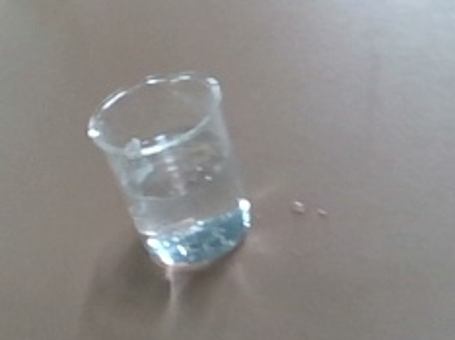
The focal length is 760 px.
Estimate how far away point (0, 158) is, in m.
0.38
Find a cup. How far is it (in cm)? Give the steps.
Pixel: (205, 193)
Opposite edges: (140, 82), (226, 254)
Apparent size = sqrt((226 - 140)^2 + (254 - 82)^2) = 192 px
Real size ≈ 7.4 cm
Distance = focal length * real size / apparent size = 760 * 7.4 / 192 = 29.3 cm
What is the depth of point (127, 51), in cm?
43.7
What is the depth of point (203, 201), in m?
0.27
